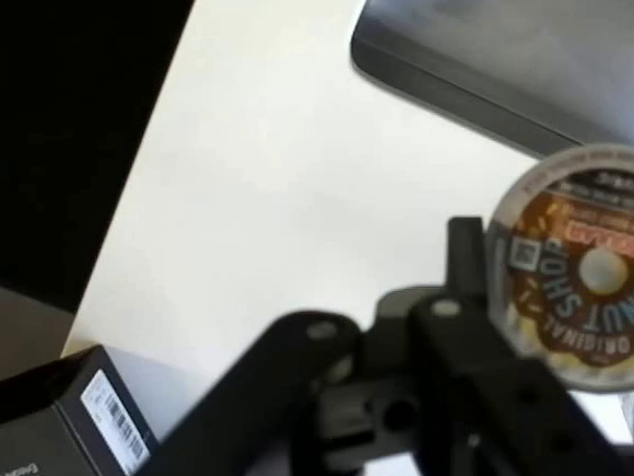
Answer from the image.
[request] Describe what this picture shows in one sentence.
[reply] A dark gripper is next to a round coffee pod with a doughnut-themed lid above a white surface, with a grey object at the top right and a dark box with a barcode label at the bottom left.
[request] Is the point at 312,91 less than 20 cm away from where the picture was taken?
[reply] no
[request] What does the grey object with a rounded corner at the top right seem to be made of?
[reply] It seems to be made of smooth grey metal or metal-look plastic.
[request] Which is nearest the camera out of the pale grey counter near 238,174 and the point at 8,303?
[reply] the pale grey counter near 238,174
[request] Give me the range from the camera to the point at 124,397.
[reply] Depth: 50.8 cm.
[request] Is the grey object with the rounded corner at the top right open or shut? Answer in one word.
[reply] Shut
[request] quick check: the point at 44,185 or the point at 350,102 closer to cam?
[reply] Looks like the point at 350,102.
